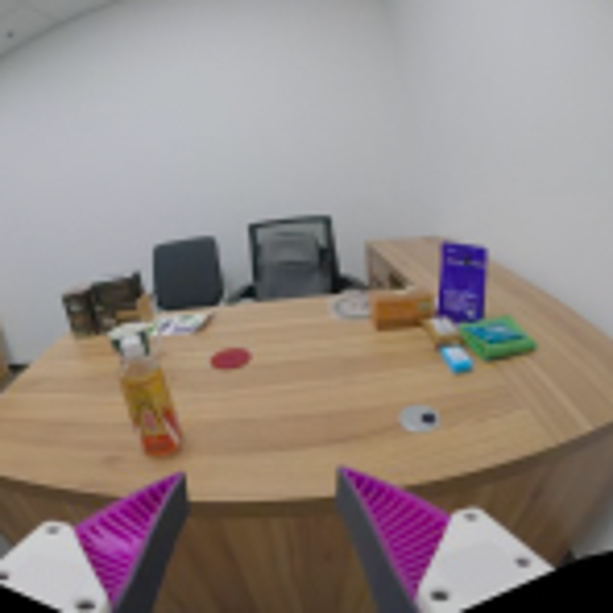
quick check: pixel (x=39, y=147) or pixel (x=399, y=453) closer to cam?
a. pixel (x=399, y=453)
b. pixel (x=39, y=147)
a
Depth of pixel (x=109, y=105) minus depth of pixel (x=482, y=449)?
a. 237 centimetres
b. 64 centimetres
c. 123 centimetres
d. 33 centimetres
c
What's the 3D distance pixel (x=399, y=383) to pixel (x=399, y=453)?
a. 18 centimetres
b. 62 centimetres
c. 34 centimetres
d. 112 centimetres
a
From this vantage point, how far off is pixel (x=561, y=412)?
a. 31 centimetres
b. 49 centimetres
b
